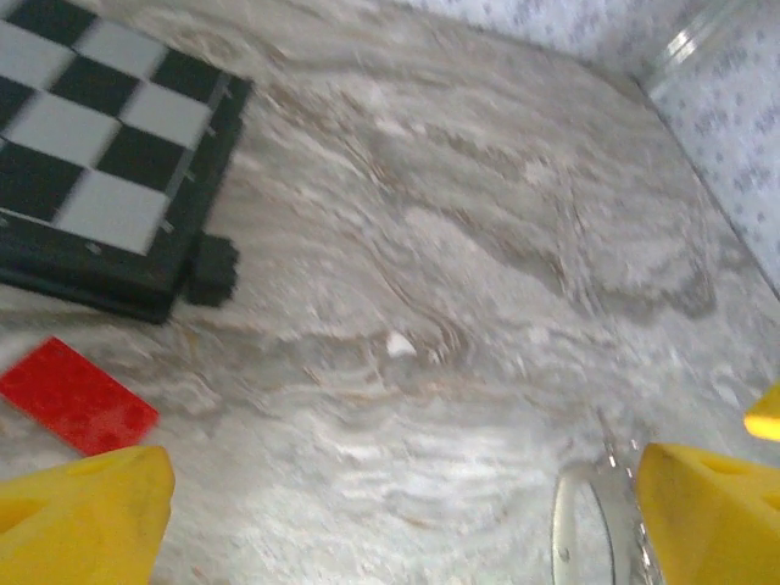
1. Would you say the small red block is less than 7.8 cm from the gripper's fingertips?
no
